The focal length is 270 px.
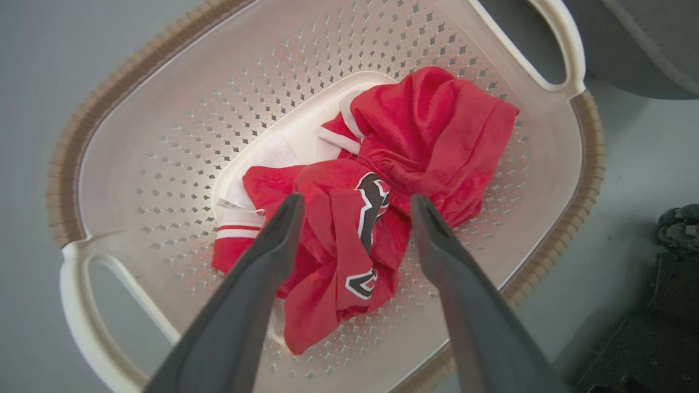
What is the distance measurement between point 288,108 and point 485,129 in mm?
176

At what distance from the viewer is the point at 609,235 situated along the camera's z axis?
0.35 metres

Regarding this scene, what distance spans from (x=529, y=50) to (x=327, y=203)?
0.36m

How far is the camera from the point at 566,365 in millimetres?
315

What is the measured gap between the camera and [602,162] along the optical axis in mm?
171

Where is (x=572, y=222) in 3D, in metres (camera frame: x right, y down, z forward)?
(0.144, 0.023, 0.170)

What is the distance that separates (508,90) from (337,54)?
147 millimetres

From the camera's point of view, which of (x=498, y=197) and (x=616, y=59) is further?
(x=616, y=59)

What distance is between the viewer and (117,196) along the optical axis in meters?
0.15

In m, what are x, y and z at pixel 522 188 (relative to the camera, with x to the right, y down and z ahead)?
(0.143, 0.002, 0.222)

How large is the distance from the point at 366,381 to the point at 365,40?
270mm

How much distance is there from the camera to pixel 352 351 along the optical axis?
0.20 metres

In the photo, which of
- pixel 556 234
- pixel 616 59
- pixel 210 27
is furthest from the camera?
pixel 616 59

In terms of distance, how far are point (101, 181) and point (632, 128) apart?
1.935 feet

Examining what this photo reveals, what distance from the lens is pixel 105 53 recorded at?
11.54 inches

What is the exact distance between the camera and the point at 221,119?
0.682 ft

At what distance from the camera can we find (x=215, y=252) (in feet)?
0.69

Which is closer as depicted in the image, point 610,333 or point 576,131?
point 576,131

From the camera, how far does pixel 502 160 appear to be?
245 millimetres

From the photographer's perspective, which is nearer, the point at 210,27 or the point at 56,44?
the point at 210,27

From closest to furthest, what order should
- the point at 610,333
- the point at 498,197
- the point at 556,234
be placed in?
the point at 556,234 < the point at 498,197 < the point at 610,333

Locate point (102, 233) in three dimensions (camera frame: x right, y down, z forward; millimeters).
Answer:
(-132, 25, 137)

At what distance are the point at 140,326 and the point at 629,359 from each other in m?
0.52
